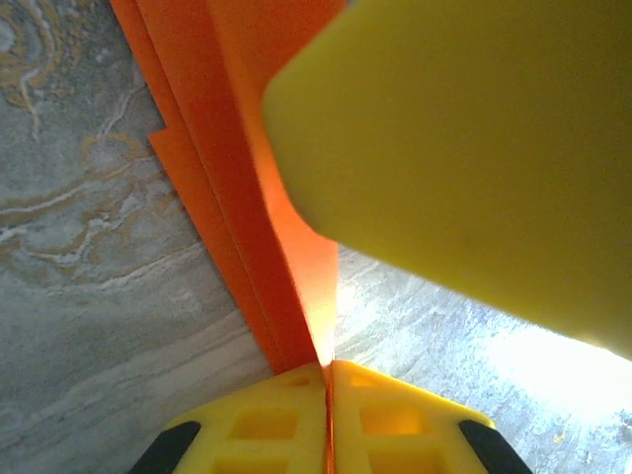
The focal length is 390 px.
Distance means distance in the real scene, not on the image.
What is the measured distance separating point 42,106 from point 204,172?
0.090 feet

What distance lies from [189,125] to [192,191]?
0.040 feet

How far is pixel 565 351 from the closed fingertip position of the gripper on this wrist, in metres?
0.13

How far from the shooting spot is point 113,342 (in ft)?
0.23

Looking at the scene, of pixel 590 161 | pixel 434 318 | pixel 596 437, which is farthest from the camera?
pixel 596 437

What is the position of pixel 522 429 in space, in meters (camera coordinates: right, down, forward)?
(0.079, 0.075, 0.150)

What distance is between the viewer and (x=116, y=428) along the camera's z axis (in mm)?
70

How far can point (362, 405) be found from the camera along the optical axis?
69 mm

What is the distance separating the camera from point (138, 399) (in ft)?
0.23

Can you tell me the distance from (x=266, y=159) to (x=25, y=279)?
4.8 cm

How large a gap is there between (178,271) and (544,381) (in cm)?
15.6

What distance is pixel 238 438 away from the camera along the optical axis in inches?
2.42

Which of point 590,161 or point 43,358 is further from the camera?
point 43,358

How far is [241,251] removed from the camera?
3.17 inches

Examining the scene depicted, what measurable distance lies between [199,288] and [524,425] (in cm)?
14.3

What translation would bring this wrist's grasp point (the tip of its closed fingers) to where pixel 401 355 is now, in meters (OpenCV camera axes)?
(0.022, -0.002, 0.017)

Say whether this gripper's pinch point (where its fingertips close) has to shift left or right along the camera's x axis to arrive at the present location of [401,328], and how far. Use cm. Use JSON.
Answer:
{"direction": "right", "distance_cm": 2.1}

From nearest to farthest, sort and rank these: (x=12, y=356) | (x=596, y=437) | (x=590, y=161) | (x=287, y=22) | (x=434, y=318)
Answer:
(x=590, y=161)
(x=12, y=356)
(x=287, y=22)
(x=434, y=318)
(x=596, y=437)

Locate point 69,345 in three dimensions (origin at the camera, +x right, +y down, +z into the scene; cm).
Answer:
(-4.3, 1.8, 6.5)

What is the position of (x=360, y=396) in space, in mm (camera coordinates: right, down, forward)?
(7, 29, 71)

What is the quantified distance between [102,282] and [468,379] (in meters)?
0.11

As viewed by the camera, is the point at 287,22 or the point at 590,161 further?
the point at 287,22

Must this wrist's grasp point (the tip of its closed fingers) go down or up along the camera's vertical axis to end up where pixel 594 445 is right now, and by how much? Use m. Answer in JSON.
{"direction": "down", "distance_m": 0.069}

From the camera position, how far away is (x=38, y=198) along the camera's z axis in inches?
2.42

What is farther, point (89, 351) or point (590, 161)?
point (89, 351)

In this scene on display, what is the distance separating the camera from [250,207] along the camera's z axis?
0.08 metres

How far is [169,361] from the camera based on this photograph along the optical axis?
0.244 feet
